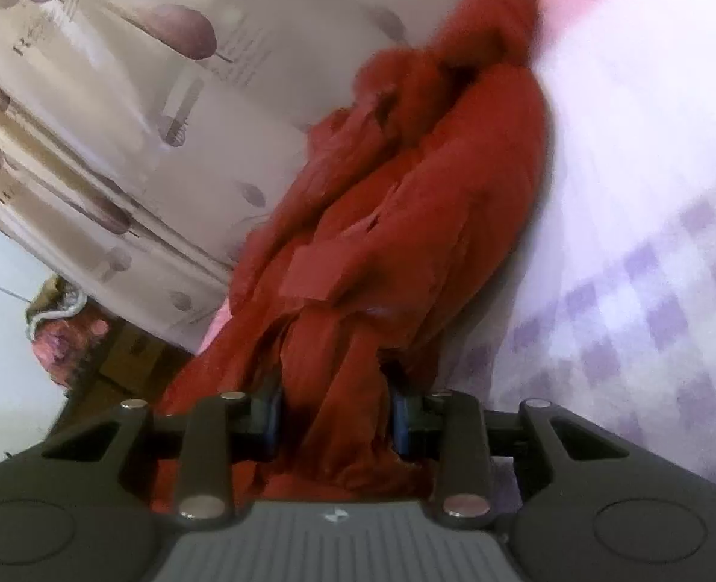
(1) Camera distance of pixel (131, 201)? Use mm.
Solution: 941
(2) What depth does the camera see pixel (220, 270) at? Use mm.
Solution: 1083
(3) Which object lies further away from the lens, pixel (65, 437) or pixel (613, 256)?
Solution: pixel (613, 256)
